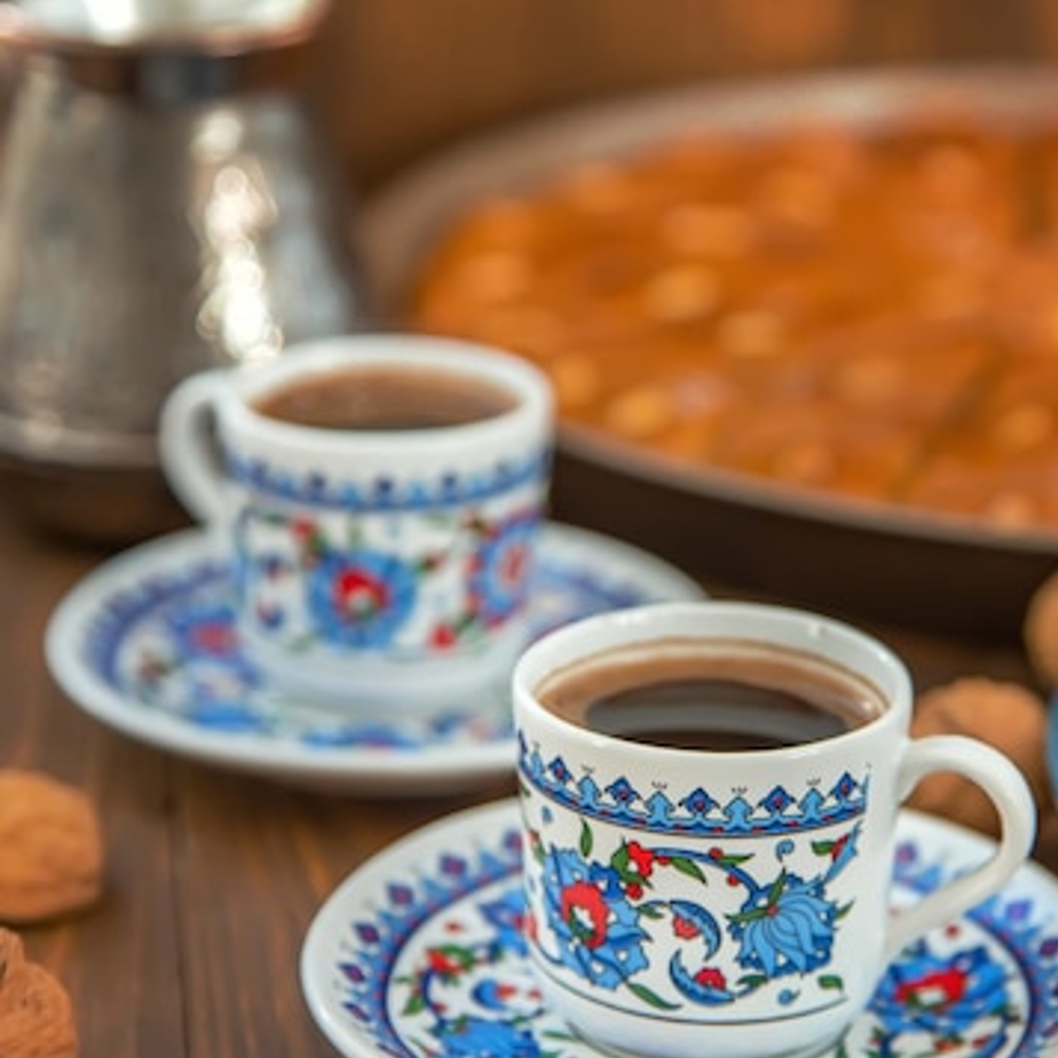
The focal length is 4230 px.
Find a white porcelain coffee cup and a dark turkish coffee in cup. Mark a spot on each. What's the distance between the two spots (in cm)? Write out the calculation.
White porcelain coffee cup: at (727, 828), depth ≈ 60.2 cm
Dark turkish coffee in cup: at (712, 694), depth ≈ 63.6 cm
Gap in the image plane ≈ 1.8 cm
Depth gap = 63.6 − 60.2 = 3.4 cm
Distance = √(gap in the image plane² + depth gap²) = √(1.8² + 3.4²) = 3.8 cm
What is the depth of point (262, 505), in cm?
73.8
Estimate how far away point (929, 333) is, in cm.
87.7
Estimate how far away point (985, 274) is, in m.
0.919
